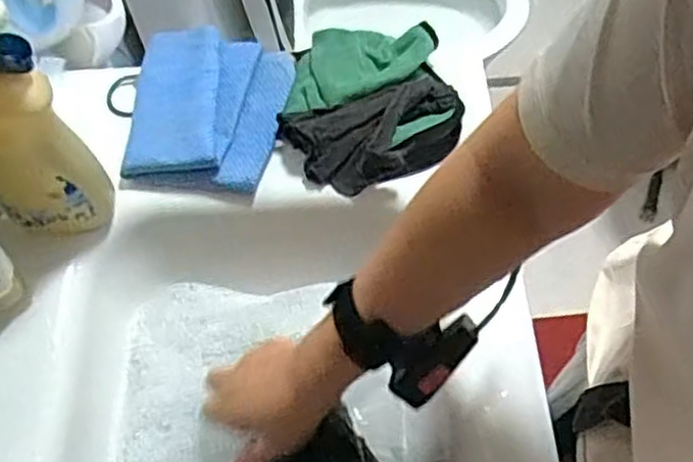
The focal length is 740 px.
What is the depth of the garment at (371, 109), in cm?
67.2
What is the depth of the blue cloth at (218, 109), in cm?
67.1
